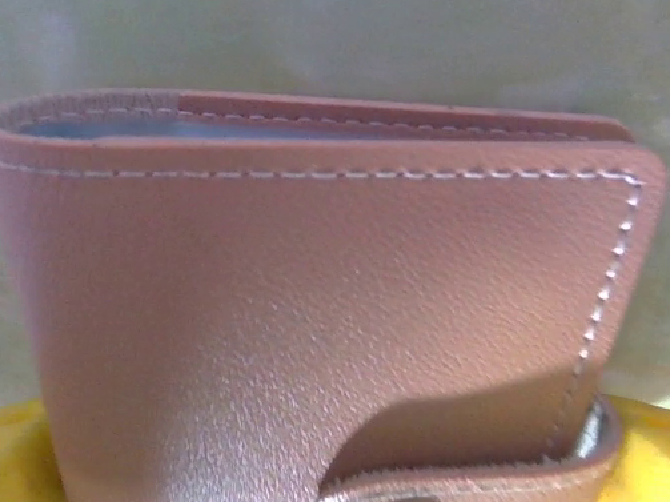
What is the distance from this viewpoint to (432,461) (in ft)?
0.22

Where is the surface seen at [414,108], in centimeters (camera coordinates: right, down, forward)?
(0.9, -1.7, 6.1)

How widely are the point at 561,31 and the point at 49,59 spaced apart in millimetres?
65

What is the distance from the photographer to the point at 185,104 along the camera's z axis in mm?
61

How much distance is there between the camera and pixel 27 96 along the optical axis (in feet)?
0.22

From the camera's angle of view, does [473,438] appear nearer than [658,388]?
Yes

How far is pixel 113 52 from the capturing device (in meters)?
0.07

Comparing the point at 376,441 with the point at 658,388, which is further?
the point at 658,388

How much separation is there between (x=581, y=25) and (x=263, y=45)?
0.04m

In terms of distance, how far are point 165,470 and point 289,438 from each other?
0.02m

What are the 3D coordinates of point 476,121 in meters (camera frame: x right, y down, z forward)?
(0.017, -0.016, 0.063)

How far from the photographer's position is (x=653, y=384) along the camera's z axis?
0.09 meters

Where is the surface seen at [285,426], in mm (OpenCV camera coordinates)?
(-6, 20, 62)

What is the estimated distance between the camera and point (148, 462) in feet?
0.21

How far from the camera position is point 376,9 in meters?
0.06

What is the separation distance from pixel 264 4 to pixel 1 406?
84mm

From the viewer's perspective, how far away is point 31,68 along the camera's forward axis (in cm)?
6.6

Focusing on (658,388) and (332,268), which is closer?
(332,268)

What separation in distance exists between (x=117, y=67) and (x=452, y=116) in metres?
0.04

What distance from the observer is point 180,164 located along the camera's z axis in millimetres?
47

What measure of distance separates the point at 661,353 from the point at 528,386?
39mm
